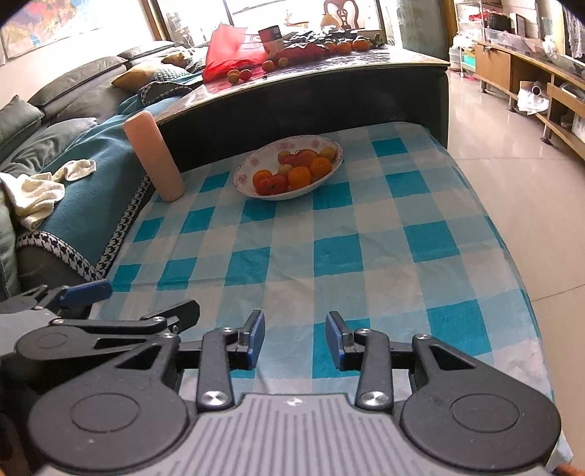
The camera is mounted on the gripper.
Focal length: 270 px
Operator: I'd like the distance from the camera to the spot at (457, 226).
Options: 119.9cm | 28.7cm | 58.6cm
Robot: 28.7cm
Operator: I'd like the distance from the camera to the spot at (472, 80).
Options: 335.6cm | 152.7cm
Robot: 152.7cm
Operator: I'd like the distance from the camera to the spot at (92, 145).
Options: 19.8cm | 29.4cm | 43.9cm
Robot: 43.9cm
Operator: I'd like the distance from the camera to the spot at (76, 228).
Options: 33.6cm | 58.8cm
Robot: 33.6cm
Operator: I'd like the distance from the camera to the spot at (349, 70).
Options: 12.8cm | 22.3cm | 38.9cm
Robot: 38.9cm
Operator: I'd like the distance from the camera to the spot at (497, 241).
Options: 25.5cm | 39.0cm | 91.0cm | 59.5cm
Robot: 25.5cm
